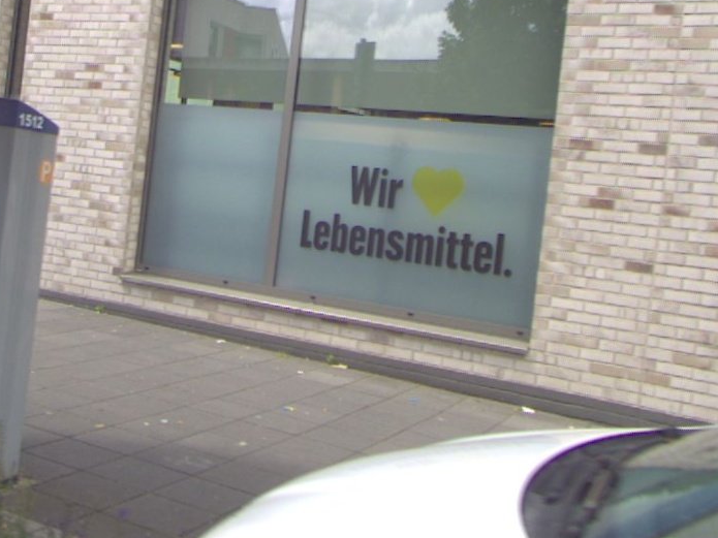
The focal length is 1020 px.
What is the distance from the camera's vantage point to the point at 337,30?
9365 mm

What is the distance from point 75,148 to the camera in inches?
392

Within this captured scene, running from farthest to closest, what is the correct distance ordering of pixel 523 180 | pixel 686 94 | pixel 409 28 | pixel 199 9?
pixel 199 9 > pixel 409 28 > pixel 523 180 > pixel 686 94

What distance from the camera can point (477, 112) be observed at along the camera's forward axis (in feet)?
29.1

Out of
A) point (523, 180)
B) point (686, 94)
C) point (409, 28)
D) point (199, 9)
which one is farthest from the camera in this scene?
point (199, 9)

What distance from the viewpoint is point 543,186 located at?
836 centimetres

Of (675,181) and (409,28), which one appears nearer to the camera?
(675,181)

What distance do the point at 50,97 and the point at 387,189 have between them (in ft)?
12.4

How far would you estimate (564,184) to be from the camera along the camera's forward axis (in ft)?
26.5

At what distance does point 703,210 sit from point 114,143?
5.31m

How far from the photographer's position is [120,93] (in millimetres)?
9772

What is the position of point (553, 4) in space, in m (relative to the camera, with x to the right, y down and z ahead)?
(1.56, -2.10, 8.61)

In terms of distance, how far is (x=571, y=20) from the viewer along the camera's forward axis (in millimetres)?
8009

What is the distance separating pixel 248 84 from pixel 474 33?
7.36ft

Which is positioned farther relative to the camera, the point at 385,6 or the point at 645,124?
the point at 385,6

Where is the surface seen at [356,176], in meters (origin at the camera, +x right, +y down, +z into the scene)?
(-0.03, -0.78, 8.94)

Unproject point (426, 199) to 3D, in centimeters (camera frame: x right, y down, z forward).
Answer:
(54, -56, 876)

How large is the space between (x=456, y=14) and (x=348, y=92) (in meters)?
1.16

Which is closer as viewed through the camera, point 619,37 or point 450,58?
point 619,37

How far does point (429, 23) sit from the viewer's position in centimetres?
901

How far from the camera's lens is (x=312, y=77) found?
9491 millimetres

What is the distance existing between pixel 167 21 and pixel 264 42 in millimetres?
1052

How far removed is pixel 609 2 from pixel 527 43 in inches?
36.4
